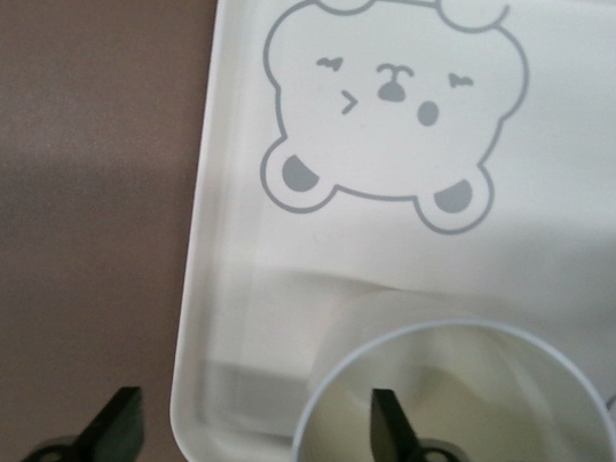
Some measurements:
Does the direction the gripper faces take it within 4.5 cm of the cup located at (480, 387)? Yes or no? No
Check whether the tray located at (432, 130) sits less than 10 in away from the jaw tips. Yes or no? Yes
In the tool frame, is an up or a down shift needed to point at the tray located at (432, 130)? Up
